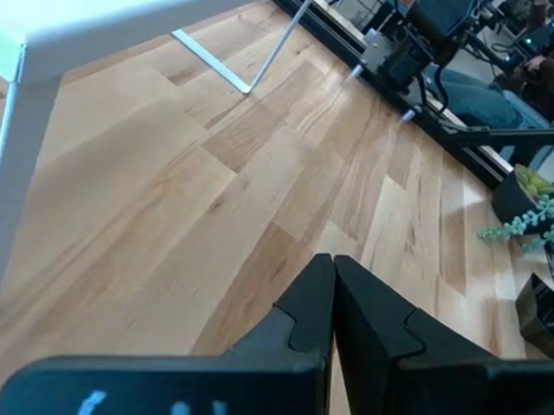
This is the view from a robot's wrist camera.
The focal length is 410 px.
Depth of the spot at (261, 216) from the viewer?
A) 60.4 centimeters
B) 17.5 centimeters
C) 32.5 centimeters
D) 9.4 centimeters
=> C
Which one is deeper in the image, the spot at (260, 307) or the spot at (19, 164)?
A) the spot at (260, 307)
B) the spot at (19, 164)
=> A
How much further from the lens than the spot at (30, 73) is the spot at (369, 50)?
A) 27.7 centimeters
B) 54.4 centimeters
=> B
